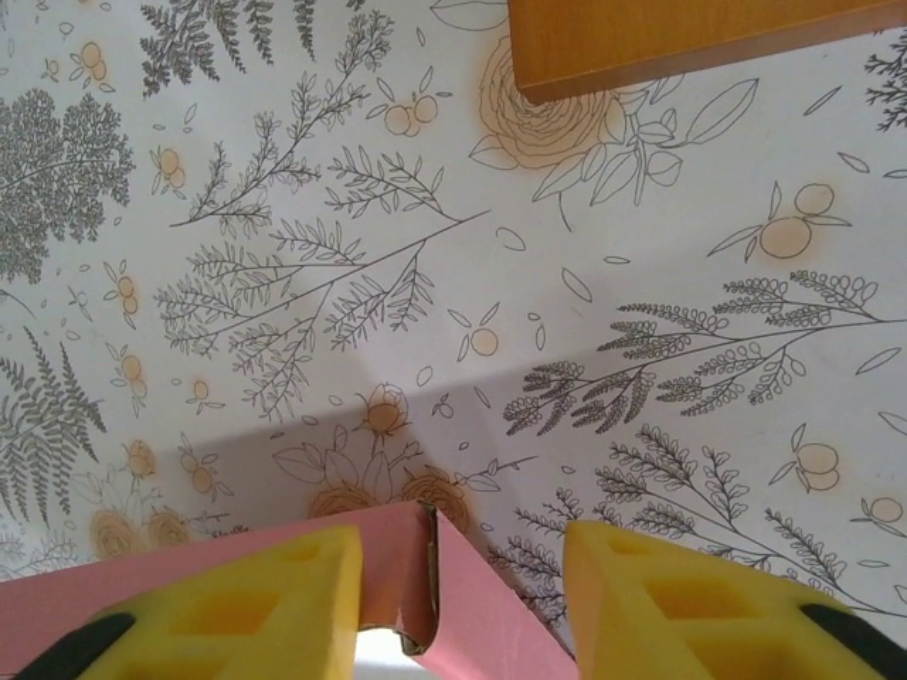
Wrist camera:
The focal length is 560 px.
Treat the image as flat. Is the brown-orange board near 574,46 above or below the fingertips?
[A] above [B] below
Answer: A
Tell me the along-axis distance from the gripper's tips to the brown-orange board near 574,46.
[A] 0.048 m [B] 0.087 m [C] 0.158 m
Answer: B
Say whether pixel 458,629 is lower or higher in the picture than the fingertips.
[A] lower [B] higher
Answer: A
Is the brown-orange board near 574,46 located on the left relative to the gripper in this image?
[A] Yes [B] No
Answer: B
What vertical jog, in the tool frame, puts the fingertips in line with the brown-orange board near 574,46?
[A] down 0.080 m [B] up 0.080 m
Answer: B
